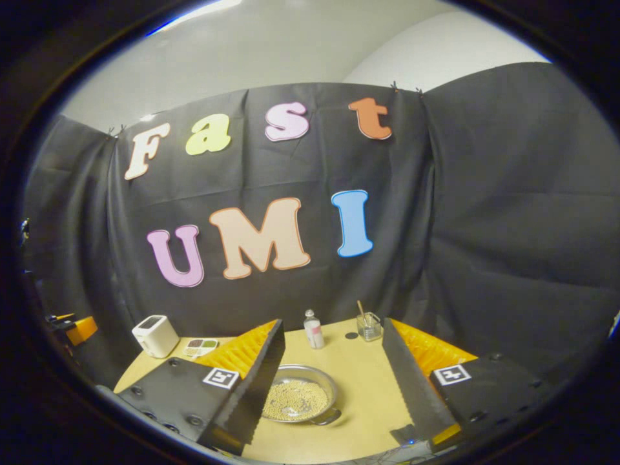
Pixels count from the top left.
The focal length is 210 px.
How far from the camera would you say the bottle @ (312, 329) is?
700 mm
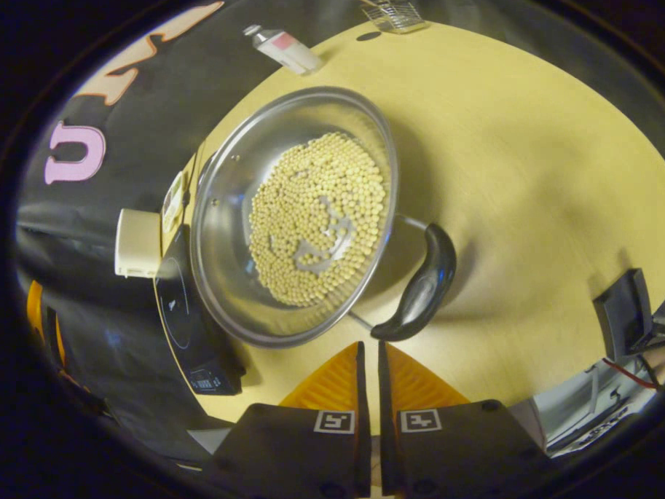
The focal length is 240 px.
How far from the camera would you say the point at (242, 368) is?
297 mm
